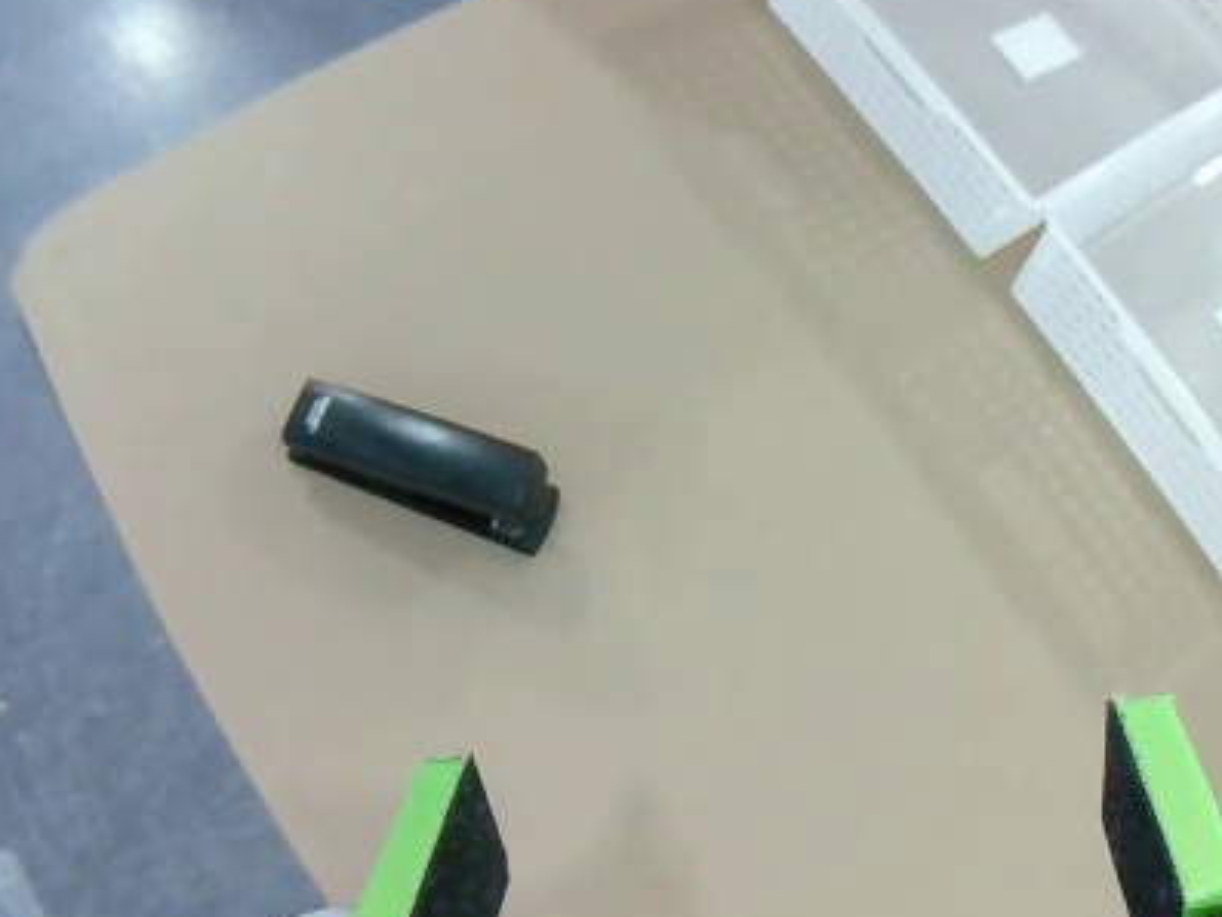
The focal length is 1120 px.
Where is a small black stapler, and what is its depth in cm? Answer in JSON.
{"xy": [472, 481], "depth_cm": 43.2}
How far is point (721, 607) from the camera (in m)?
0.49
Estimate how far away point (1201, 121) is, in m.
0.54
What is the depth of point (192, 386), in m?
0.48
